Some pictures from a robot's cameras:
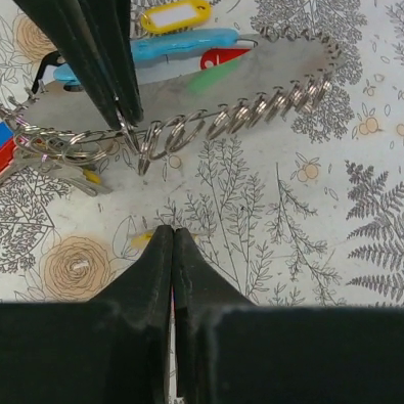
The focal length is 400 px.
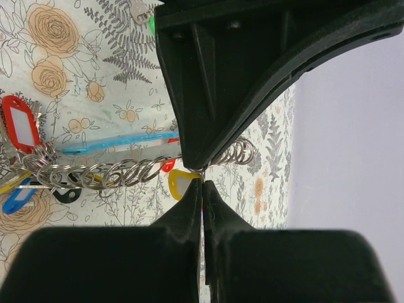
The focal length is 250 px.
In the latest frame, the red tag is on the left.
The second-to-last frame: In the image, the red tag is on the left.
